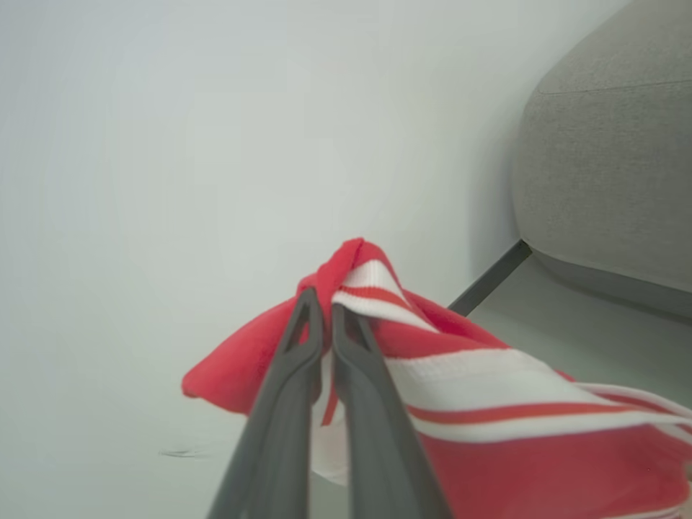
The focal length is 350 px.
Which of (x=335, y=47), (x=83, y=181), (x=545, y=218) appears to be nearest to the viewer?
(x=83, y=181)

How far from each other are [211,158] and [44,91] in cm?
13.6

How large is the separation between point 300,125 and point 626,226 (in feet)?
1.237

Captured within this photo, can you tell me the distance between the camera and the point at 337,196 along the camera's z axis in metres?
0.421

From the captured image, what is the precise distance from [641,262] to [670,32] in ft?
0.789

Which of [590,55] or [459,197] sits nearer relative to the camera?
[590,55]

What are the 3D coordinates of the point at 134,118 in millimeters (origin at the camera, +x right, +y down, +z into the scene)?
(-180, -120, 288)

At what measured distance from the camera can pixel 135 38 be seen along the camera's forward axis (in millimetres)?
270

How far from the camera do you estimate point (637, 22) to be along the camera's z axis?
376 mm

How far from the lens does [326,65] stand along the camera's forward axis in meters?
0.363

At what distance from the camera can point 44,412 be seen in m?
0.320

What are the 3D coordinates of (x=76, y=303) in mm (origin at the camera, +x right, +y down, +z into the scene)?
(-245, 40, 308)

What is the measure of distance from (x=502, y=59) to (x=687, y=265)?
345 mm

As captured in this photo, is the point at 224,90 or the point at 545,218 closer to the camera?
the point at 224,90

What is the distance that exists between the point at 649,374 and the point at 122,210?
2.023 ft

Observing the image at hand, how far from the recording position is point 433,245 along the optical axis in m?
0.537

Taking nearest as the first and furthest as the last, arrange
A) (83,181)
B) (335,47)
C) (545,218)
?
(83,181)
(335,47)
(545,218)

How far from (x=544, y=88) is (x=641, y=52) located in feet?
0.332

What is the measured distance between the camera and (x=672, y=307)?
0.453 metres

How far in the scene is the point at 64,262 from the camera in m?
0.293

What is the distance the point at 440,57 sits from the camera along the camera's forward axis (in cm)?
43.6

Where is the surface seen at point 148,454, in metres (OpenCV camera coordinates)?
(-0.225, 0.224, 0.392)
